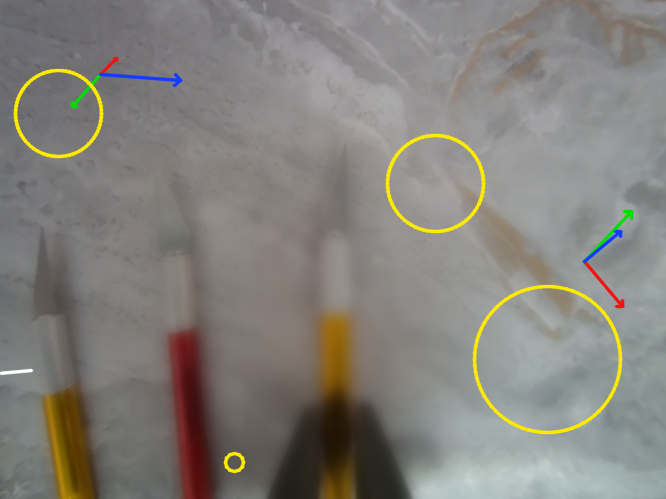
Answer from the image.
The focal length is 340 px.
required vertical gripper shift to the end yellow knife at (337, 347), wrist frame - Up: 0.7 in
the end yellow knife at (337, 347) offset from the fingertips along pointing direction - 0.3 in
